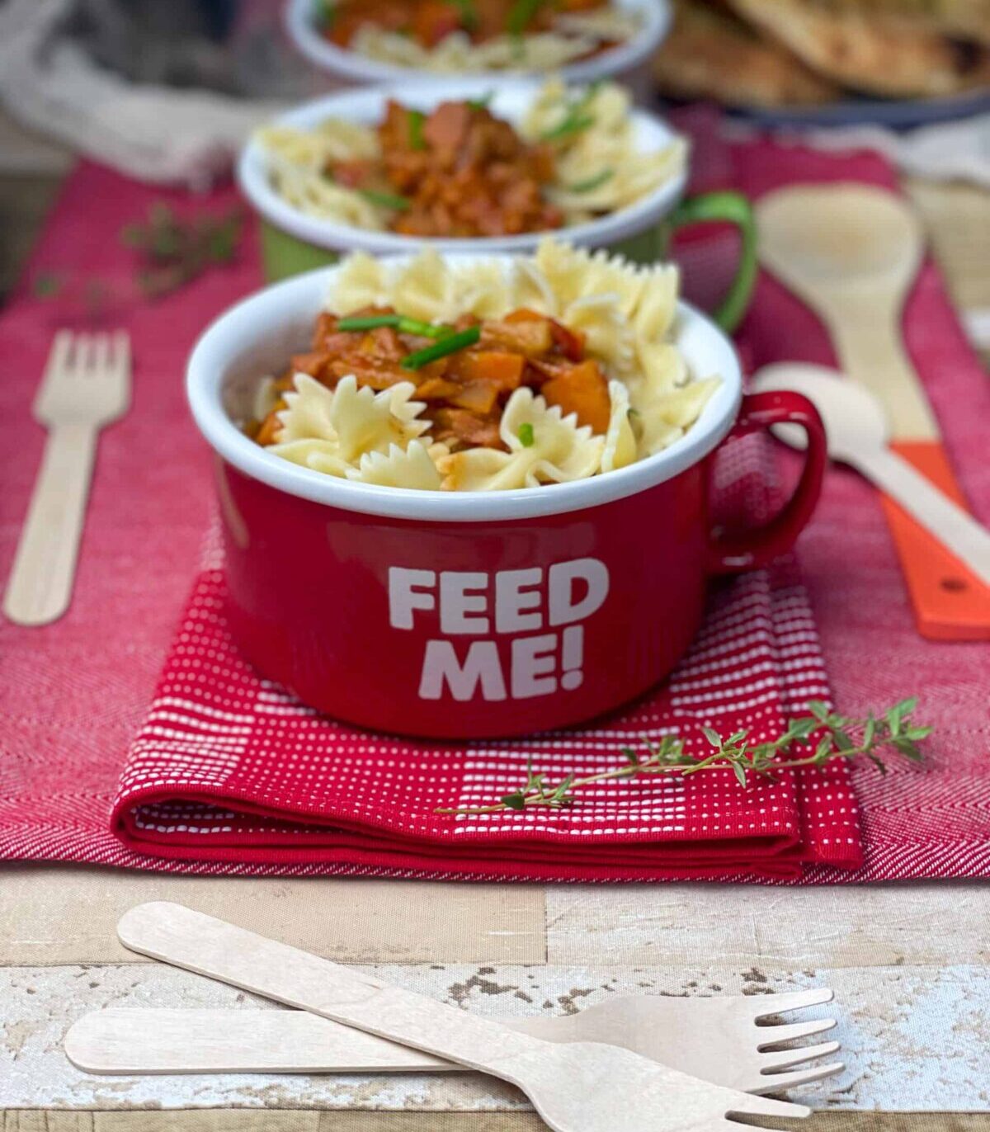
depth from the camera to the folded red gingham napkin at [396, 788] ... 0.527 m
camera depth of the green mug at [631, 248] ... 0.648 m
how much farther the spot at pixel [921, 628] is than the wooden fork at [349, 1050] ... 0.118 m
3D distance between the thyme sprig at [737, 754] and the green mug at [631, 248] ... 0.184 m
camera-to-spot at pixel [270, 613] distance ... 0.542 m
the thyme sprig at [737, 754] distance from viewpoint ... 0.519 m
